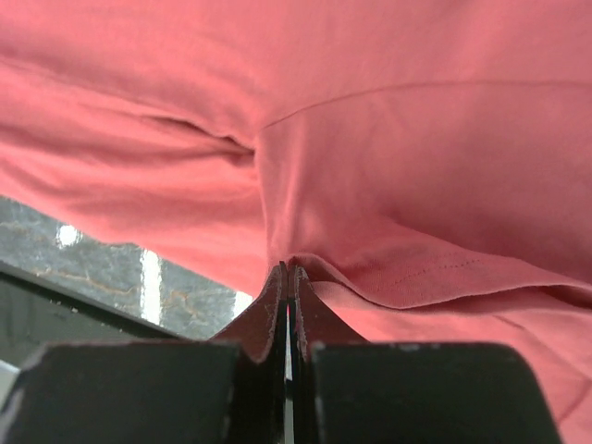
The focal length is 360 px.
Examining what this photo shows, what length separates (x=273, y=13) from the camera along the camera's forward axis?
0.551 feet

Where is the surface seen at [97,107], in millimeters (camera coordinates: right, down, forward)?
(-121, -71, 220)

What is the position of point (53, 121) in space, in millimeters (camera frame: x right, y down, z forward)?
(-158, -67, 235)

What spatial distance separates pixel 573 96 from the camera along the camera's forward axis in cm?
15.0

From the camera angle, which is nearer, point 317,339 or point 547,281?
point 317,339

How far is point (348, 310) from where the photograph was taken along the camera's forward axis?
20.6cm

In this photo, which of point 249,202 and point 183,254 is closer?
point 249,202

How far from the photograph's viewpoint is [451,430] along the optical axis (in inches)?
1.15

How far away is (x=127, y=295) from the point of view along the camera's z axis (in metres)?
0.284

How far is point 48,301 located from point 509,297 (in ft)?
1.161

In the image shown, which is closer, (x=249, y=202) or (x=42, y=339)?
(x=249, y=202)

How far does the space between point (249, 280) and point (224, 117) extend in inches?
3.97

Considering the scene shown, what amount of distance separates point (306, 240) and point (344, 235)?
19mm

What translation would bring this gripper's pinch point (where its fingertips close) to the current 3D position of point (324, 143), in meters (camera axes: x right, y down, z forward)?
(0.017, -0.060, 0.033)

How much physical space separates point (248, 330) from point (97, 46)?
7.91 inches

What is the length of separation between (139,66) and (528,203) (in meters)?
0.214

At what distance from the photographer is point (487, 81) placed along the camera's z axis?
15.7 centimetres

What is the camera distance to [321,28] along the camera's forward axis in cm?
16.6

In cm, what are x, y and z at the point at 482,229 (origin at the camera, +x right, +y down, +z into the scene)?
(9.3, 0.3, 17.9)

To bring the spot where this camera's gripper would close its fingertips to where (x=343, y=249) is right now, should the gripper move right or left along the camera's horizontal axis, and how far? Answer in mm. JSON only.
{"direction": "right", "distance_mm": 26}

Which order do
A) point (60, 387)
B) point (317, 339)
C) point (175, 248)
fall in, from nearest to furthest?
point (60, 387), point (317, 339), point (175, 248)

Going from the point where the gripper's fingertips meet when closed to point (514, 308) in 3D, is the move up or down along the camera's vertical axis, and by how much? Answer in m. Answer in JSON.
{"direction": "down", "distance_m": 0.019}

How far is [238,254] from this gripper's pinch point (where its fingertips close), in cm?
8.2

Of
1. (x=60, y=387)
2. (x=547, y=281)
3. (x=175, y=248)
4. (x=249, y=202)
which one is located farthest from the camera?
(x=175, y=248)

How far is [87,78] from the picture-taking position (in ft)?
0.701

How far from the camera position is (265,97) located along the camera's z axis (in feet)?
0.610

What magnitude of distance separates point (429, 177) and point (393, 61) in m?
0.057
